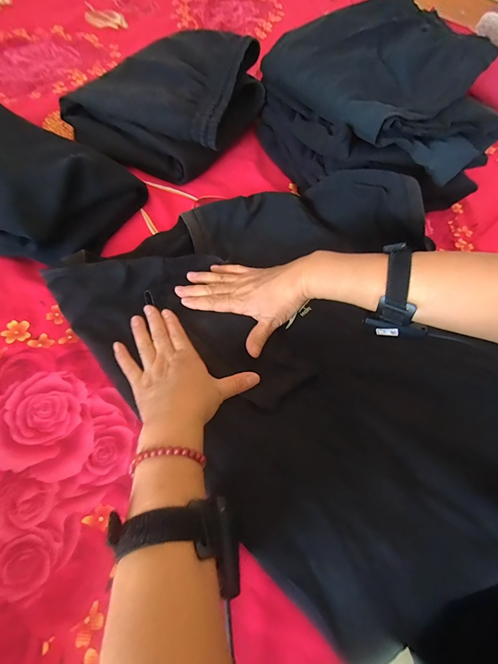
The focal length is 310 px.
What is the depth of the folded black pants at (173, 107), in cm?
54.9
